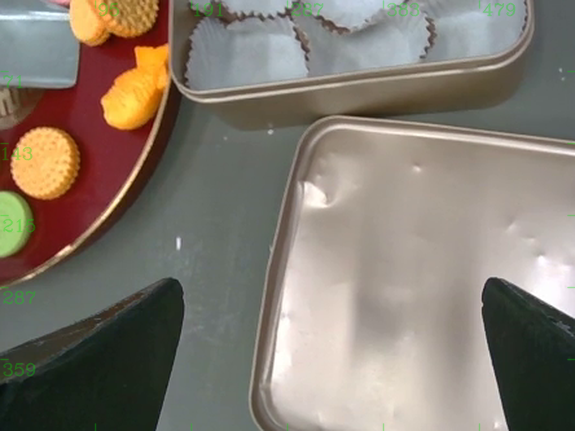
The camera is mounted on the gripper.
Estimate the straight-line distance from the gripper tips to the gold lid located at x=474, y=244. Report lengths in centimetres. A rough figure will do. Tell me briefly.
roughly 15 cm

